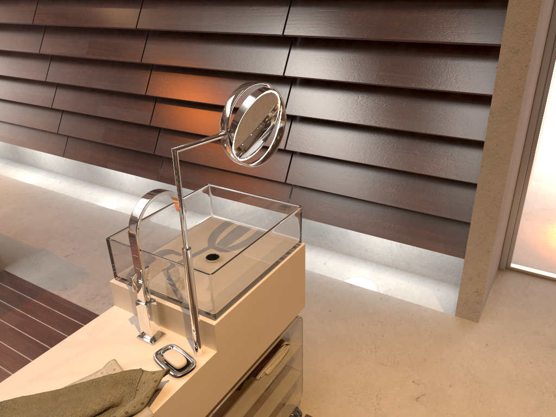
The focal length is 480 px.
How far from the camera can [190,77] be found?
9.07ft

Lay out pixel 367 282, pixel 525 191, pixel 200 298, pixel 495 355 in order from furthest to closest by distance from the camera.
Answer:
pixel 367 282
pixel 525 191
pixel 495 355
pixel 200 298

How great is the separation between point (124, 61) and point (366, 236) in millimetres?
1783

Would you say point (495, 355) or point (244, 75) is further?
point (244, 75)

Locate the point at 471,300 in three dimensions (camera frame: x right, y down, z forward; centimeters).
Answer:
(84, 40, 210)

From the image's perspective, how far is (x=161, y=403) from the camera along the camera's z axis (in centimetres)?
99

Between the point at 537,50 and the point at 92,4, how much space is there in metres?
2.50

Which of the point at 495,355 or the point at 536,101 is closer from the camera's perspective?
the point at 495,355

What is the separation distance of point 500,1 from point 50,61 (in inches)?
115

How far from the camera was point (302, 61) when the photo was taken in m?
2.32

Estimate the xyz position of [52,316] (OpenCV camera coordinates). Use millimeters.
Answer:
(-1044, 499, 2228)

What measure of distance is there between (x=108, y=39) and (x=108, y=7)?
189 millimetres

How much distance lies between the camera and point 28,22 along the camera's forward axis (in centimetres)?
325

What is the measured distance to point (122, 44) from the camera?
2.93 meters

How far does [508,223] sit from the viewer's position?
7.82 feet

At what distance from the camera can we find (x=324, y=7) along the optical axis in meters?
2.19

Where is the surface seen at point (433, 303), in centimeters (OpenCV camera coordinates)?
(76, 47, 237)

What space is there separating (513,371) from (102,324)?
1.54 metres

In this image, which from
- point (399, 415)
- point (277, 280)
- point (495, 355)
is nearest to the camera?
point (277, 280)

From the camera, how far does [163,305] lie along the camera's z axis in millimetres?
1172

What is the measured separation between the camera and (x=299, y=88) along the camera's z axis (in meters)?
2.42

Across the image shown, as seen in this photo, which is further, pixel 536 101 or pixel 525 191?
pixel 525 191

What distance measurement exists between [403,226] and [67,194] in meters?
2.59
